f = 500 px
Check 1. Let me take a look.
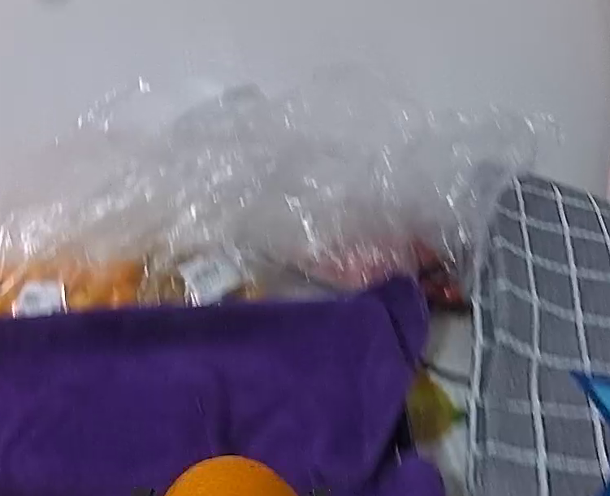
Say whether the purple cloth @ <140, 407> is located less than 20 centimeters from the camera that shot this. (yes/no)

no

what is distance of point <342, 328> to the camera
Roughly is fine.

about 33 centimeters

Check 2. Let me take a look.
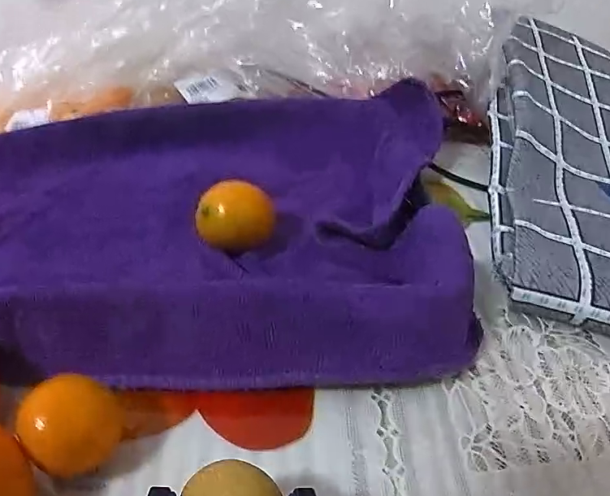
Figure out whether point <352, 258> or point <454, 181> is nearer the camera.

point <352, 258>

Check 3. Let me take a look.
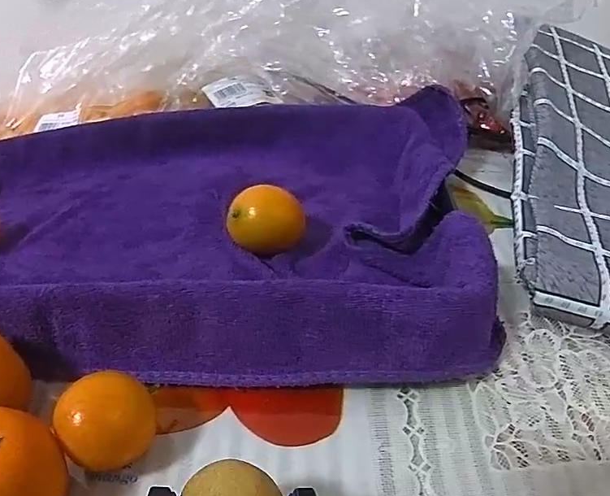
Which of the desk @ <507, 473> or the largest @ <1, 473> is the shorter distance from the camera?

the largest

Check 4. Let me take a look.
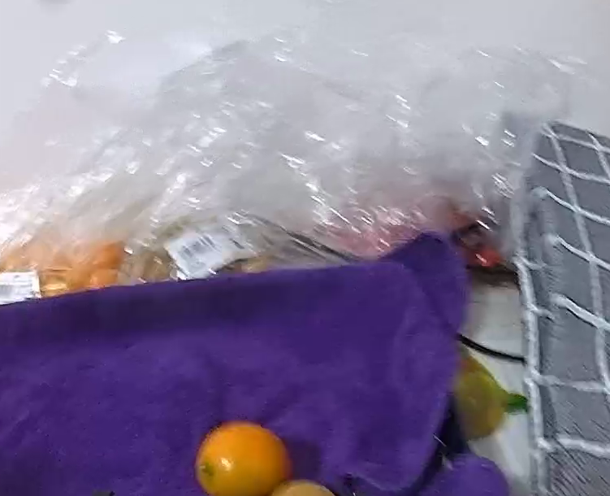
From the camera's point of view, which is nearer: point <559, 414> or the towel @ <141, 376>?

point <559, 414>

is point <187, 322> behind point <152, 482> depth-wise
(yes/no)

yes

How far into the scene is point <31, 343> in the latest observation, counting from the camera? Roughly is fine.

about 29 centimeters

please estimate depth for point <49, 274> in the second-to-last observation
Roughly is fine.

about 23 centimeters

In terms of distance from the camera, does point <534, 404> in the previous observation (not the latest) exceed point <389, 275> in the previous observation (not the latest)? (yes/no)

no

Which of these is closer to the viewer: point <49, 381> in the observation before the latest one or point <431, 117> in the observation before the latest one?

point <49, 381> in the observation before the latest one

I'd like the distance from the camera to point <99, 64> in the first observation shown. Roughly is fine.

about 45 centimeters

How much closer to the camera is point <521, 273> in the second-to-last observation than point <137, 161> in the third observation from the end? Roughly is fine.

12 centimeters

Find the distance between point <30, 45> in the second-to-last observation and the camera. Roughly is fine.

about 42 centimeters

